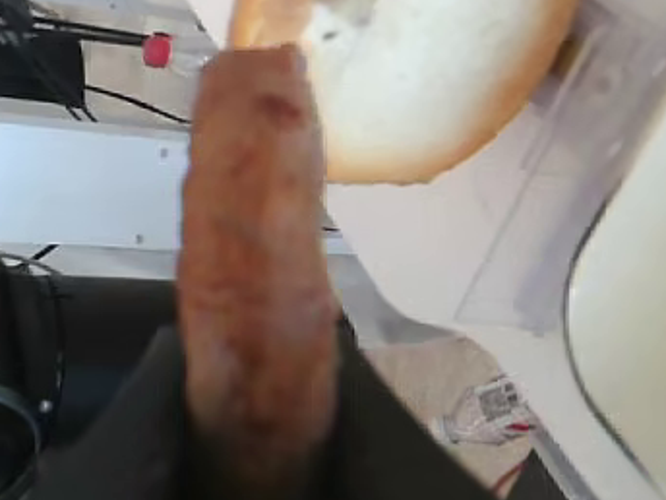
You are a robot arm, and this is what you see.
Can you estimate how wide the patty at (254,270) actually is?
1.4 cm.
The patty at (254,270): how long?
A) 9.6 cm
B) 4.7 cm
B
